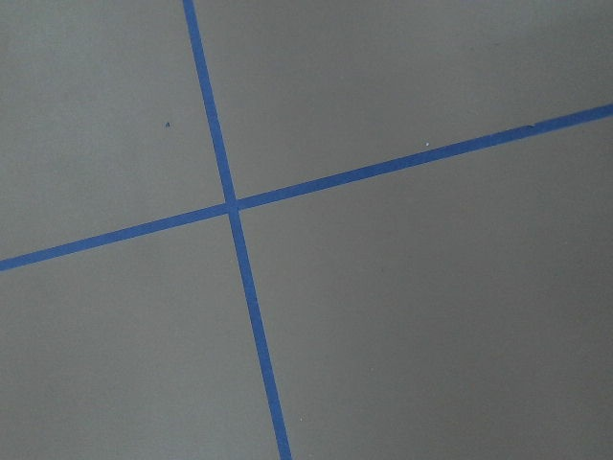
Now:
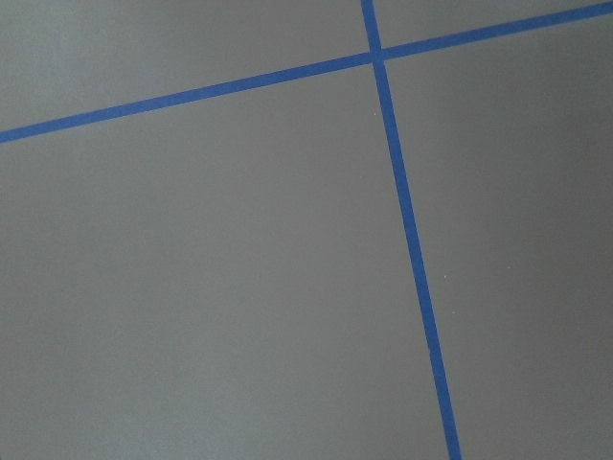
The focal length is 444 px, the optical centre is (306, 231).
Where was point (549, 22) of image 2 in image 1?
[394, 166]
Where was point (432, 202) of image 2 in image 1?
[291, 342]
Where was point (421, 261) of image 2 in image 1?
[283, 400]
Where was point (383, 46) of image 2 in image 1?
[240, 195]
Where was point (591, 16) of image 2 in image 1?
[435, 158]
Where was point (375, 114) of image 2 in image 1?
[236, 259]
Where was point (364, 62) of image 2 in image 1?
[221, 213]
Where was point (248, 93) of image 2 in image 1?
[121, 242]
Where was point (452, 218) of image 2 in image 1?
[311, 358]
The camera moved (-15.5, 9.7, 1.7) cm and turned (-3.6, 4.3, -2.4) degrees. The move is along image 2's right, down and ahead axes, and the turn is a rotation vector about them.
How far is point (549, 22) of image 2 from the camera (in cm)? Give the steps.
Match in image 1: (394, 166)
Lens distortion: small
Corrected for the turn = (394, 166) rotated by (3.6, -4.3, 2.4) degrees = (364, 141)
Shift in x = 364 - 549 = -185 px
Pixels from centre = 364 - 306 = 58 px
Depth = (focal length * move right - pixels from centre * move ahead) / shift = (444 * (-15.5) - 58 * 1.7) / (-185) = (-6882 - 98.6) / (-185) = -6980.6 / (-185) = 37.7 cm
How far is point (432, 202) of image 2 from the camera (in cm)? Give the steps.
Match in image 1: (291, 342)
Lens distortion: small
Corrected for the turn = (291, 342) rotated by (3.6, -4.3, 2.4) degrees = (254, 312)
Shift in x = 254 - 432 = -178 px
Pixels from centre = 254 - 306 = -52 px
Depth = (focal length * move right - pixels from centre * move ahead) / shift = (444 * (-15.5) - (-52) * 1.7) / (-178) = (-6882 - (-88.4)) / (-178) = -6793.6 / (-178) = 38.2 cm
